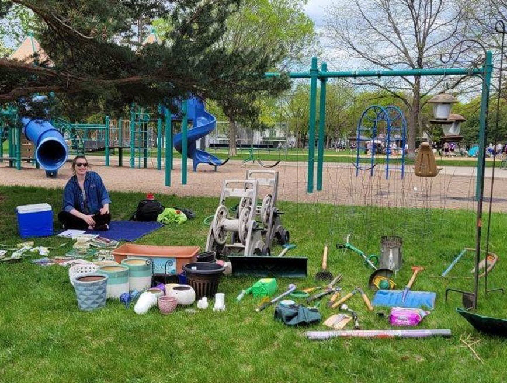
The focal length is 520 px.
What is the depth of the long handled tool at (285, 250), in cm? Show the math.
Edges: (278, 257), (294, 244)
Real size across the view ≈ 23.4 cm
Size in the image = sqrt((294 - 278)^2 + (257 - 244)^2) = 21 px
Depth = focal length * real size / size in the image = 520 * 23.4 / 21 = 579.4 cm
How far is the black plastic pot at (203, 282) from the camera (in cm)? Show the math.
Edges: (183, 269), (224, 269)
Real size across the view ≈ 33.1 cm
Size in the image = 224 - 183 = 41 px
Depth = focal length * real size / size in the image = 520 * 33.1 / 41 = 419.8 cm
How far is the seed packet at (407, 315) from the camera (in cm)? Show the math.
Edges: (389, 312), (429, 313)
Real size across the view ≈ 28.0 cm
Size in the image = sqrt((429 - 389)^2 + (313 - 312)^2) = 40 px
Depth = focal length * real size / size in the image = 520 * 28.0 / 40 = 364.0 cm
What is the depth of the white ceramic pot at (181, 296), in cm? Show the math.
Edges: (165, 294), (195, 294)
Real size across the view ≈ 23.0 cm
Size in the image = 195 - 165 = 30 px
Depth = focal length * real size / size in the image = 520 * 23.0 / 30 = 398.7 cm
